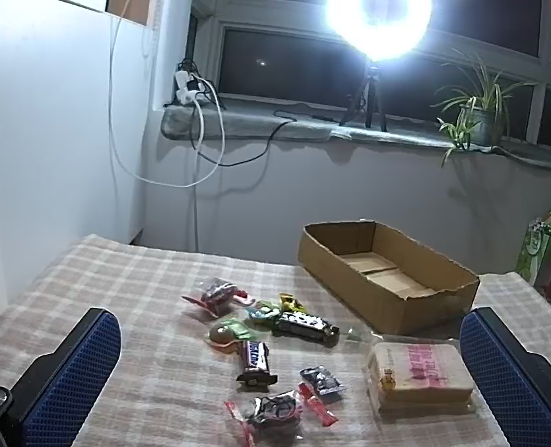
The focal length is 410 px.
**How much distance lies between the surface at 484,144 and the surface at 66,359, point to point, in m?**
1.128 m.

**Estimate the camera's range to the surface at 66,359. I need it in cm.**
8.8 cm.

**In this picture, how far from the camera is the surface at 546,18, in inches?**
59.7 in.

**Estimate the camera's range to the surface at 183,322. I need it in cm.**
48.1 cm.

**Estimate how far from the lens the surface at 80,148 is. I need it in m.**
0.629 m.

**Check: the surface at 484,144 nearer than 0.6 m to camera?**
Nope.

